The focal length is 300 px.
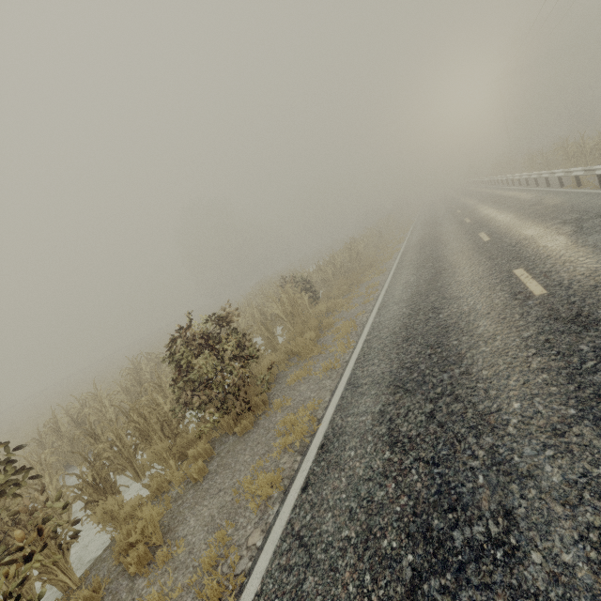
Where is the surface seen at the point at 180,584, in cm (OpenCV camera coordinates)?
(-139, 329, 348)

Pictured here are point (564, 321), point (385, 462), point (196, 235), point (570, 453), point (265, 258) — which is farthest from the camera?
point (265, 258)

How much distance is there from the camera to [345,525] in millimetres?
2996

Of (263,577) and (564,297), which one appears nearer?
(263,577)

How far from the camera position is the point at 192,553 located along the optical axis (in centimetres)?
383

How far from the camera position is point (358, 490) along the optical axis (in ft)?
10.8

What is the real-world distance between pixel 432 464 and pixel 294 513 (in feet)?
5.46

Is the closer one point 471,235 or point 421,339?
point 421,339

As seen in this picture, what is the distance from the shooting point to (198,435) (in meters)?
6.28

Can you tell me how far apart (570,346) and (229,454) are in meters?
5.57

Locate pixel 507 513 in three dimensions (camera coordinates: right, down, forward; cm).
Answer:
(165, 169, 239)

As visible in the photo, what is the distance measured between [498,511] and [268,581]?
7.18 ft

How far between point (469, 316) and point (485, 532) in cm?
416

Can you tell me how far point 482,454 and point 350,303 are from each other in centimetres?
915

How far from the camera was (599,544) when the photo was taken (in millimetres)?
1978

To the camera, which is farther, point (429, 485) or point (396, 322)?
point (396, 322)

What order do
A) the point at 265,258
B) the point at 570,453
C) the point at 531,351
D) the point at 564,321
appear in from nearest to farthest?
the point at 570,453 < the point at 531,351 < the point at 564,321 < the point at 265,258

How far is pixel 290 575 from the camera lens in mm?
2811

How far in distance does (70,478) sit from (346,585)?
33.2ft

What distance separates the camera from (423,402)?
412 centimetres

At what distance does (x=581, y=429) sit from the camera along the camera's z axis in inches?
108
